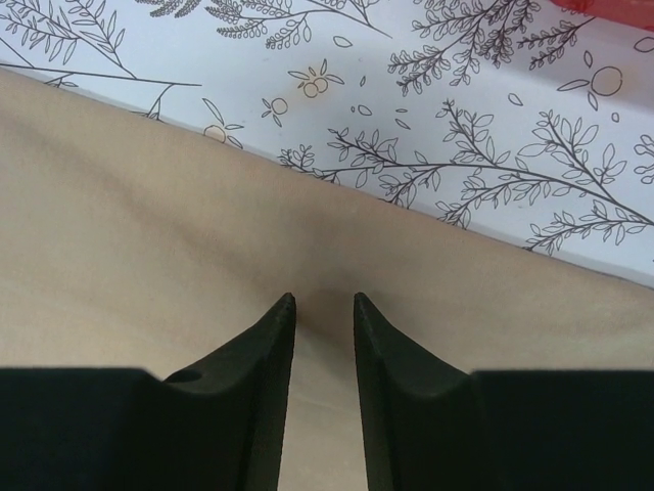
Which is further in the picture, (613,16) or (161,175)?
(161,175)

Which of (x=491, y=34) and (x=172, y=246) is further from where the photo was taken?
(x=172, y=246)

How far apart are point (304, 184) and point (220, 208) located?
0.035 m

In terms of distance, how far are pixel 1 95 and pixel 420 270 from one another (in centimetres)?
18.0

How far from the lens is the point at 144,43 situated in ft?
0.477

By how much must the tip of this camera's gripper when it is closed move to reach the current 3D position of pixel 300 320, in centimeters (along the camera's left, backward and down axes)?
(1.0, -1.8, 1.0)

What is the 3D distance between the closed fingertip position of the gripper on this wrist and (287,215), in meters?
0.036

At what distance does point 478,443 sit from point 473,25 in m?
0.134

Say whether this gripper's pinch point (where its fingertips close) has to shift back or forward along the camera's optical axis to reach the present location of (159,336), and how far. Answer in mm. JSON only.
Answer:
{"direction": "forward", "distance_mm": 31}

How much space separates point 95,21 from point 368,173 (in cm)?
11.5

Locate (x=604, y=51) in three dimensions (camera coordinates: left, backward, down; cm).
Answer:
(-8.7, -12.5, -6.2)

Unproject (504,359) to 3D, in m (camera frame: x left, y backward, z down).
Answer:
(-0.070, -0.158, 0.043)

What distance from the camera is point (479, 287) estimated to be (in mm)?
152

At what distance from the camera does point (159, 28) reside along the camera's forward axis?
0.469 ft

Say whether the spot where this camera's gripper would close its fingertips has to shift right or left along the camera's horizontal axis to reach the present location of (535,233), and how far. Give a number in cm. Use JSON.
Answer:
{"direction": "right", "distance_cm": 7.6}

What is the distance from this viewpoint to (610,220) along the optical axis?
0.138m

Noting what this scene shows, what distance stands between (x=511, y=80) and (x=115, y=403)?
0.468 feet

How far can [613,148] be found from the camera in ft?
0.432

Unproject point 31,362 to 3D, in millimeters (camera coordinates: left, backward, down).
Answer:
(146, -196, 55)

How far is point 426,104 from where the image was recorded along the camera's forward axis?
13.7 centimetres

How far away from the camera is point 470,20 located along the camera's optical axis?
12.8 centimetres

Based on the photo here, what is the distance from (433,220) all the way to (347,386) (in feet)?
0.261

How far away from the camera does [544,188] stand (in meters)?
0.138

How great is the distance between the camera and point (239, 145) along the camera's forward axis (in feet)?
0.494
